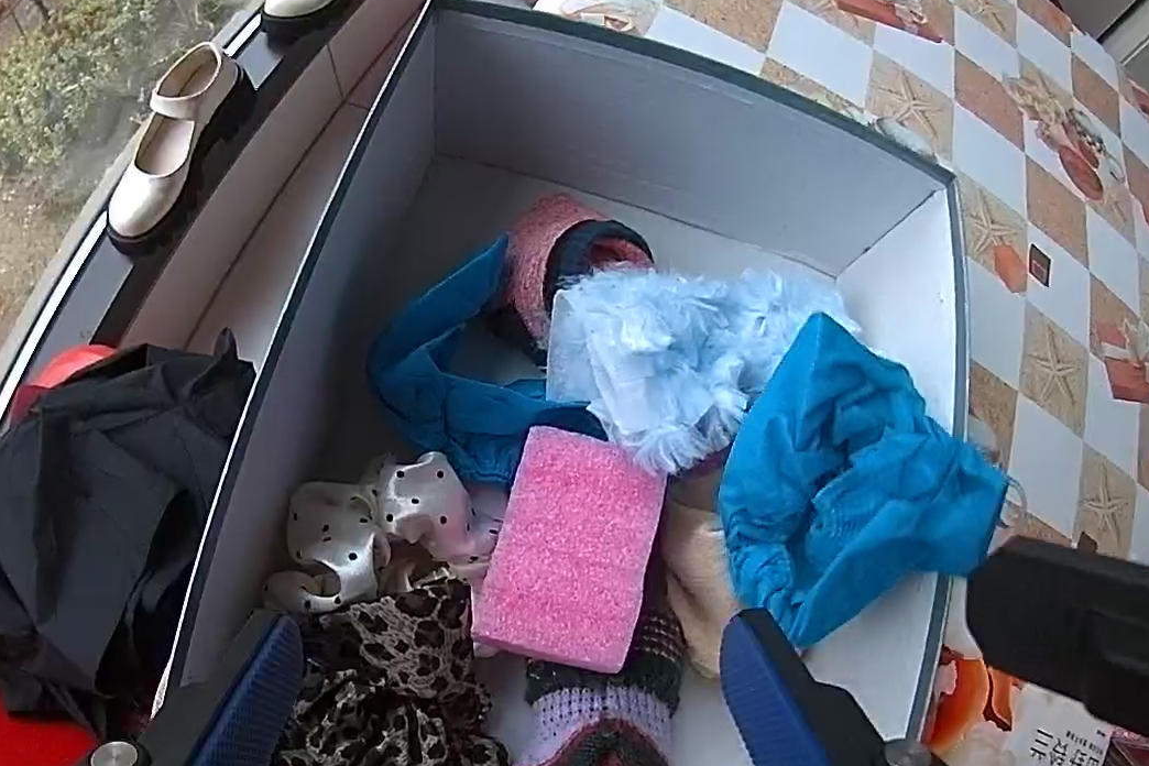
(1) What distance is the blue cloth seen at (846, 490) from the camera at?
Solution: approx. 6.5 inches
(2) How long is the pink sponge in actual size?
Solution: approx. 2.7 inches
(3) Does the pink sponge stretch wider than 0.74 inches? Write 1 for yes and 0 for no.
Solution: 1
